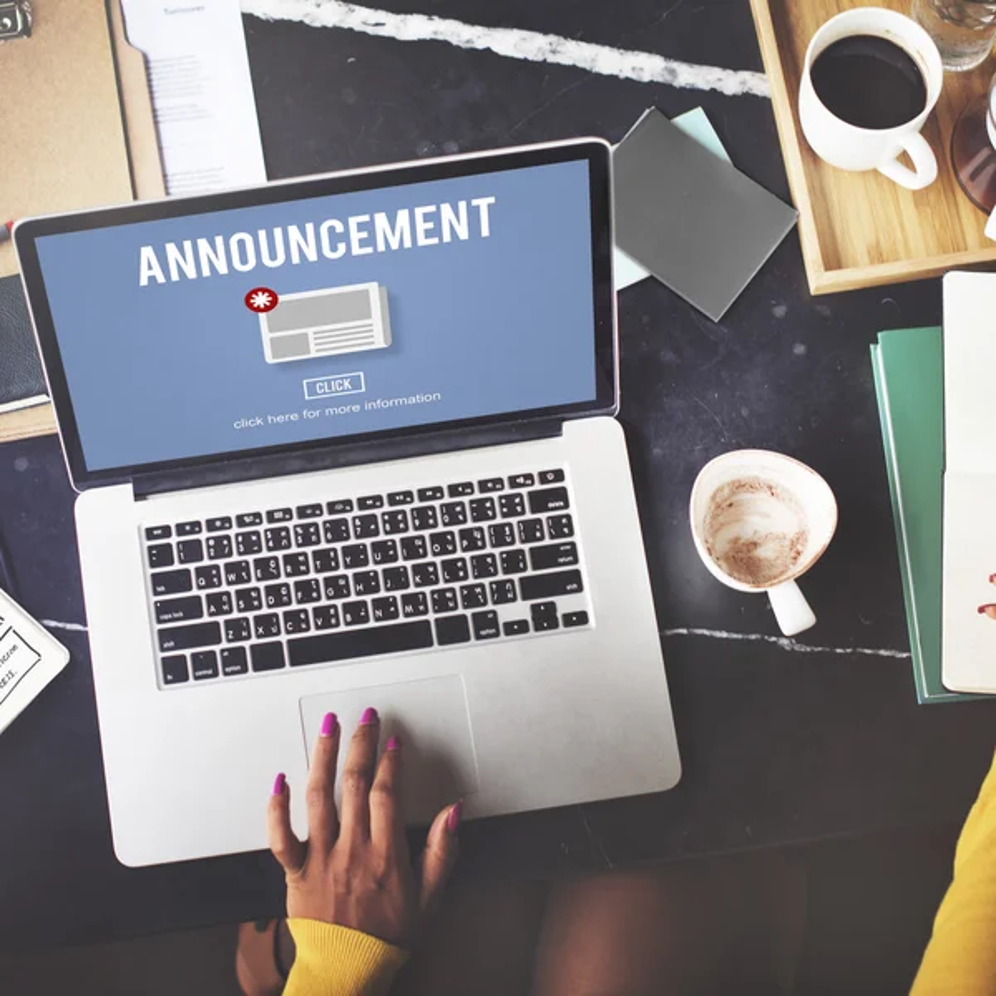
Give me the range from the camera to the laptop keyboard. Give it in centimetres. -> Approximately 92.8 cm
Give me the range from the camera to the gray notebook. Give it in centimetres. -> Approximately 97.2 cm
Give me the range from the camera to the keyboard key near 359,643. Give it in centimetres. -> Approximately 92.4 cm
Give me the range from the camera to the green book near 915,483. Give it in centimetres. -> Approximately 95.1 cm
Give me the range from the camera to the white coffee cup near 764,527. Give it in centimetres. -> Approximately 94.1 cm
Give me the range from the camera to the laptop. Give it in centimetres. -> Approximately 93.7 cm
Can you tell how far the surface at 214,573 is from the camera? Give it in centimetres. -> Approximately 92.7 cm
